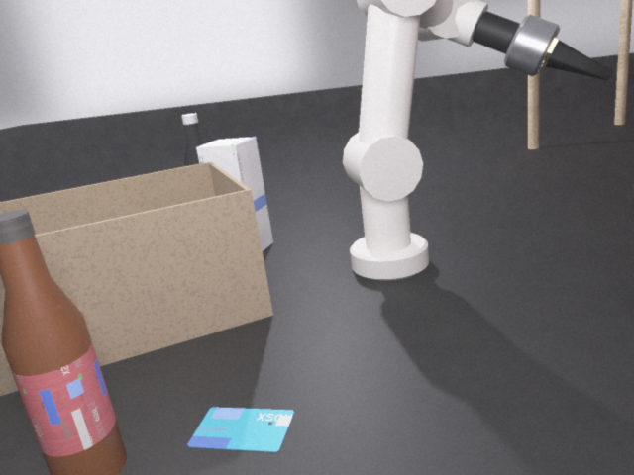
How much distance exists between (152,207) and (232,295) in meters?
0.272

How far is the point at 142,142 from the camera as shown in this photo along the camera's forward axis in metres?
2.754

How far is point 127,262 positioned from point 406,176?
1.212 feet

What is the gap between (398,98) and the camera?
0.683 meters

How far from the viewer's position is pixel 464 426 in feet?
1.460

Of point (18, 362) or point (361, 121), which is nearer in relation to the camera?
point (18, 362)

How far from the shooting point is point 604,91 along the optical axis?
2.303 meters

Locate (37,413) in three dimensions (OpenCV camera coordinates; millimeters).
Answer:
(-215, 135, 402)

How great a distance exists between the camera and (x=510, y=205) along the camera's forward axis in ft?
3.234

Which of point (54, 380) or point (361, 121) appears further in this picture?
point (361, 121)

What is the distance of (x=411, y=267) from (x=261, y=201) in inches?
12.25

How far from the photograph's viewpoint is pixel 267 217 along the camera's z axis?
3.081ft

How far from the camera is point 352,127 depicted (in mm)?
2279

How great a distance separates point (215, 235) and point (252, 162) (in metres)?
0.286

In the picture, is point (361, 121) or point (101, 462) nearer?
point (101, 462)

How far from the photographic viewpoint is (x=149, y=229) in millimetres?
598

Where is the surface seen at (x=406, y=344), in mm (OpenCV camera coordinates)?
(99, 118, 576)
